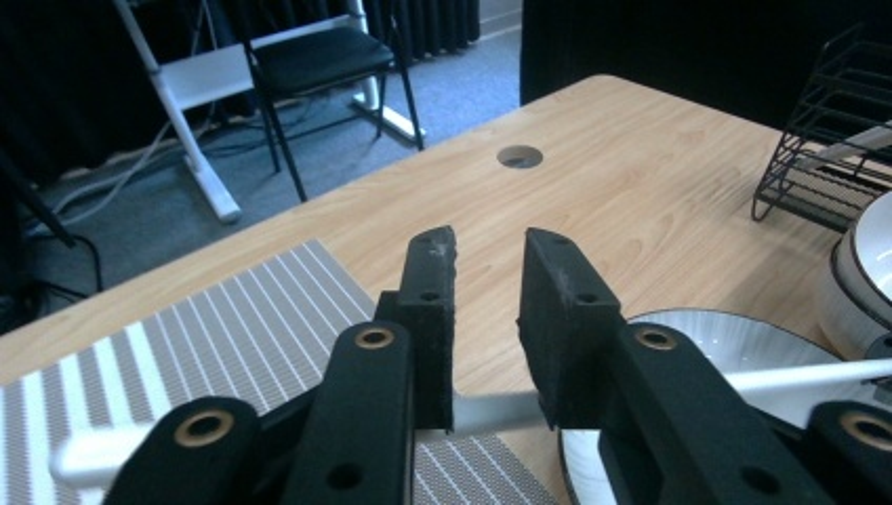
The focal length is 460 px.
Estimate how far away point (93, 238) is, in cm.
147.0
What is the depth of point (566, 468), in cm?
21.7
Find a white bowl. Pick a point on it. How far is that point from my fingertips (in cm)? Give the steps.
Where the fingertips would meet: at (485, 283), depth ≈ 11.4 cm
White bowl: at (853, 329), depth ≈ 25.5 cm
Forward = object depth - fingertip depth = 25.5 - 11.4 = 14.1 cm
Right of the fingertips ≈ 22.0 cm
Down from the fingertips ≈ 3.5 cm
Total distance = √(forward² + right² + down²) = √(14.1² + 22.0² + 3.5²) = 26.4 cm
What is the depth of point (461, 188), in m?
0.462
